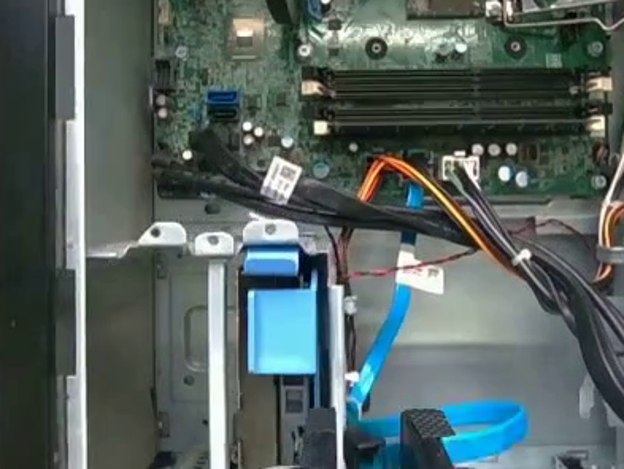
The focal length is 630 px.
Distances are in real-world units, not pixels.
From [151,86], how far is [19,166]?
0.15 meters

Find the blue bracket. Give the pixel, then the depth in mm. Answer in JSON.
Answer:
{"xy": [281, 325], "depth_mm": 200}

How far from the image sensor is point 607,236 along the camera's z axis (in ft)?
1.02

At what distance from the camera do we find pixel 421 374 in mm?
358

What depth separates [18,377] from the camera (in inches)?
7.35

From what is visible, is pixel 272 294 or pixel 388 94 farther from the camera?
pixel 388 94

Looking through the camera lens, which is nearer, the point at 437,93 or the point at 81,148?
the point at 81,148

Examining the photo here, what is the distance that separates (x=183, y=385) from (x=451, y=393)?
0.15 m

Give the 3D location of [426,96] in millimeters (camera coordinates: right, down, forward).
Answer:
(60, -72, 324)

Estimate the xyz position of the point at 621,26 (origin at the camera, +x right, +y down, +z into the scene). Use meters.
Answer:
(0.170, -0.114, 0.332)

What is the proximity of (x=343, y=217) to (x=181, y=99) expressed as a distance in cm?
12.2

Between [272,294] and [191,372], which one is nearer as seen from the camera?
[272,294]

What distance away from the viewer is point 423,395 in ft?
1.18

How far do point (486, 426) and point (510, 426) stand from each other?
1.5 cm

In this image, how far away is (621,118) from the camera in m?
0.34

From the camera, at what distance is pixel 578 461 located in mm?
351

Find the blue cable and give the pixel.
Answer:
(478, 444)

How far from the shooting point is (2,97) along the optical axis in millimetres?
183

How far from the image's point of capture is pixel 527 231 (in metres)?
0.34
